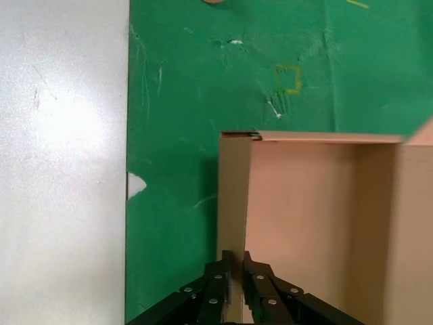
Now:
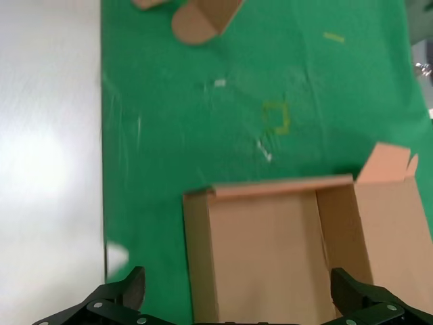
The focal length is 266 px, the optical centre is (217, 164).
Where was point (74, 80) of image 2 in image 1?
[106, 31]
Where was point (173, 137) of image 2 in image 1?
[190, 88]
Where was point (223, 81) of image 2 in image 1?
[240, 40]
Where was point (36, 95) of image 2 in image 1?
[75, 41]
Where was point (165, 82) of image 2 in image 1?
[185, 37]
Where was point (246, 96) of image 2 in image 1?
[261, 56]
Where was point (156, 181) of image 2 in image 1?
[173, 125]
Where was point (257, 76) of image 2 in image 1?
[273, 37]
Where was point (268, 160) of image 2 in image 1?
[278, 118]
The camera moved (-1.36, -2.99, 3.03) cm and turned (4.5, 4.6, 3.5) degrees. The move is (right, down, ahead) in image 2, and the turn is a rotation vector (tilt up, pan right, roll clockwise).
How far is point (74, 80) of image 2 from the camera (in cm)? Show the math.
In image 1: (106, 31)
Lens distortion: small
Corrected for the turn = (106, 31) rotated by (-4.5, -4.6, -3.5) degrees = (77, 59)
Parallax in y = 59 − 80 = -21 px
Pixels from centre = 59 − 164 = -105 px
Depth = (focal length × move down − pixels from centre × move ahead) / parallax = (266 × (-2.99) − (-105) × 3.03) / (-21) = (-795.34 − (-318.15)) / (-21) = -477.19 / (-21) = 22.7 cm
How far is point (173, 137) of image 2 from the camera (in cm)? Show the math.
In image 1: (190, 88)
Lens distortion: small
Corrected for the turn = (190, 88) rotated by (-4.5, -4.6, -3.5) degrees = (165, 112)
Parallax in y = 112 − 137 = -25 px
Pixels from centre = 112 − 164 = -52 px
Depth = (focal length × move down − pixels from centre × move ahead) / parallax = (266 × (-2.99) − (-52) × 3.03) / (-25) = (-795.34 − (-157.56)) / (-25) = -637.78 / (-25) = 25.5 cm
